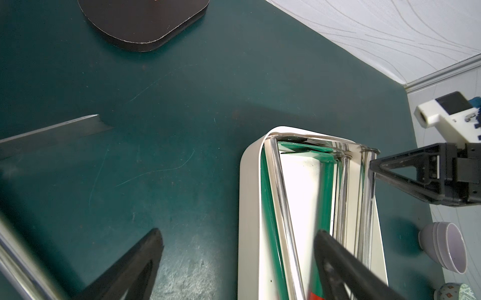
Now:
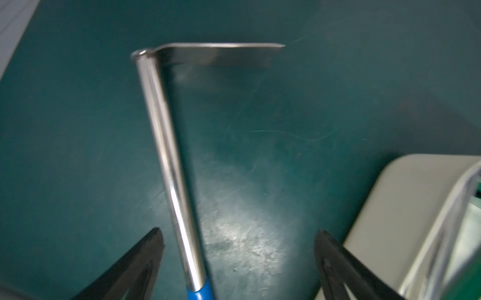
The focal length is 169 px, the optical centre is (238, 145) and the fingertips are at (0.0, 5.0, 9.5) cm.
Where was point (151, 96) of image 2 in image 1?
out of view
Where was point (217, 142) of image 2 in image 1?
[82, 213]
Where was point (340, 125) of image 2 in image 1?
[197, 146]
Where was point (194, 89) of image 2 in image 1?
[33, 175]
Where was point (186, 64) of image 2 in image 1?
[14, 156]
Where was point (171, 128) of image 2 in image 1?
[7, 225]
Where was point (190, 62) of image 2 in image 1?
[19, 153]
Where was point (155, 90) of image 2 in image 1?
out of view
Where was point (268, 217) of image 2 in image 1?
[167, 251]
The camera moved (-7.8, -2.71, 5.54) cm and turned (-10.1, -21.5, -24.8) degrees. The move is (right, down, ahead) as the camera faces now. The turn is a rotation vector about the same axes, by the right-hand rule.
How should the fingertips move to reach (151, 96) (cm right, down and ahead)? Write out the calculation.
In image 1: out of view, so can't triangulate
Depth by eye ≈ 16.2 cm
Right of the camera ≈ -8.3 cm
Down from the camera ≈ -4.5 cm
From the fingertips = (right, down, depth) - fingertips = (-8.3, -4.5, 16.2) - (0.0, 5.0, 9.5) = (-8.3, -9.5, 6.7) cm
Between the fingers? no
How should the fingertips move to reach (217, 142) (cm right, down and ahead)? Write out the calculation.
In image 1: (82, 213)
Lens distortion: small
Corrected for the turn = (82, 213) rotated by (10.1, 21.5, 24.8) degrees = (169, 128)
Disparity in x = 169 - 217 = -48 px
Pixels from centre = 169 - 238 = -69 px
Depth = (focal length * move right - pixels from centre * move ahead) / disparity = (169 * (-7.8) - (-69) * 5.54) / (-48) = (-1318.2 - (-382.26)) / (-48) = -935.94 / (-48) = 19.5 cm
Right of the camera = (x - centre x) * depth / focal length = (217 - 238) * 19.5 / 169 = -2.4 cm
Down from the camera = (y - centre y) * depth / focal length = (142 - 145) * 19.5 / 169 = -0.3 cm
From the fingertips = (right, down, depth) - fingertips = (-2.4, -0.3, 19.5) - (0.0, 5.0, 9.5) = (-2.4, -5.3, 10.0) cm
Between the fingers? no
